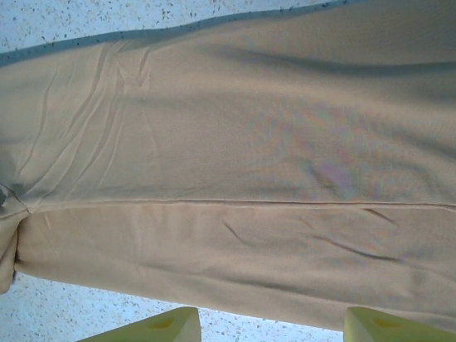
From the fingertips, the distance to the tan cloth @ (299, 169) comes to 12.9 cm.
